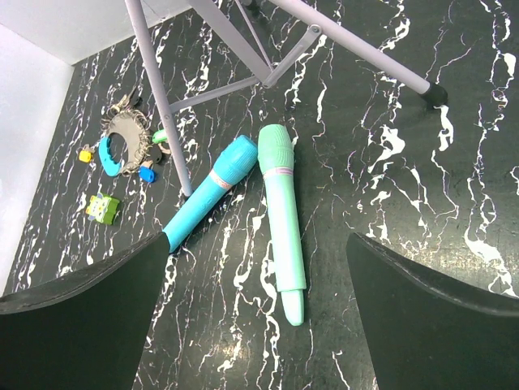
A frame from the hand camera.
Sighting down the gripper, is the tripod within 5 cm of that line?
no

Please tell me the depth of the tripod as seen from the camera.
Roughly 41.3 cm.

